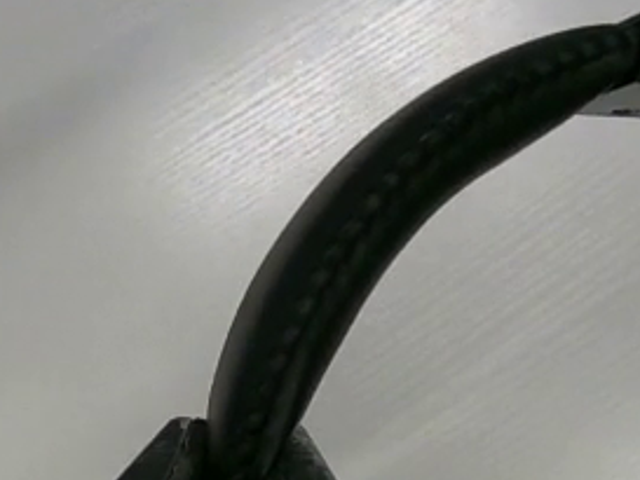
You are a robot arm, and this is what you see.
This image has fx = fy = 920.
Camera-to-pixel (629, 471) range? [millimeters] Tell me briefly.
=> It's roughly 395mm from the lens.
Can you estimate how far pixel (57, 12) is from pixel (338, 139)? [millimeters] Tell me briefly.
=> Approximately 136mm.
Could you estimate how far pixel (116, 417) is from the camera? [millimeters] Tell me briefly.
=> It's roughly 382mm from the lens.
